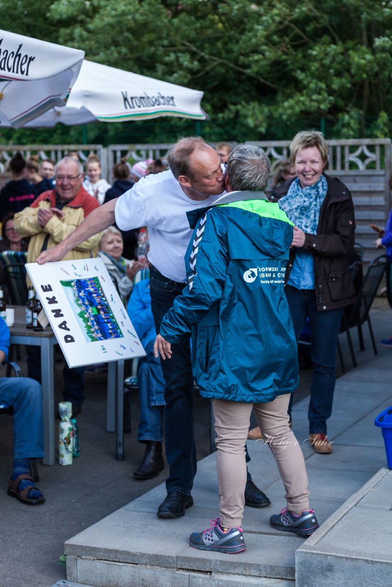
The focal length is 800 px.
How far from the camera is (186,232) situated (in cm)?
378

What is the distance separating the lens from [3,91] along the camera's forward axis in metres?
6.21

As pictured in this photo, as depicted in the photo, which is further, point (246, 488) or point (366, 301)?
point (366, 301)

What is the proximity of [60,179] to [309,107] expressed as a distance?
9.23m

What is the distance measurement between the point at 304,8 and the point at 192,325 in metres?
12.5

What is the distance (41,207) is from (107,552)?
129 inches

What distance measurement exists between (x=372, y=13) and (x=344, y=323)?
29.5 ft

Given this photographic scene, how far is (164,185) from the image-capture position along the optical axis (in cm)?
378

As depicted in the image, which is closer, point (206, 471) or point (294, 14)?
point (206, 471)

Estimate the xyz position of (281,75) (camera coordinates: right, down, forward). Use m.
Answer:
(1.80, -4.59, 16.81)

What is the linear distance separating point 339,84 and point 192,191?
11.6 meters

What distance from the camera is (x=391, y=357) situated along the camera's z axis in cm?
747

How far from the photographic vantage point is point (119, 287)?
20.1 feet

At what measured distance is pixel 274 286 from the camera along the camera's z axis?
3.38 meters

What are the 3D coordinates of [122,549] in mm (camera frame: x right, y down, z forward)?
(-320, 1115, 3479)

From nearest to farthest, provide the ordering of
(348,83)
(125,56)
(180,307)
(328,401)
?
(180,307)
(328,401)
(348,83)
(125,56)

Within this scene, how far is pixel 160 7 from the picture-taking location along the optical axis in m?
16.6

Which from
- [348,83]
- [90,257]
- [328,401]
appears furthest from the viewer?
[348,83]

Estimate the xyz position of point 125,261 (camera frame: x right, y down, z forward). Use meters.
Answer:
(-0.58, -0.27, 6.62)

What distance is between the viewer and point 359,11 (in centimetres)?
1464

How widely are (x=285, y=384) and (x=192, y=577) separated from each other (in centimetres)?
90

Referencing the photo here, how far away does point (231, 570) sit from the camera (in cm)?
330

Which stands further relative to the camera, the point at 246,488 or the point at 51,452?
the point at 51,452
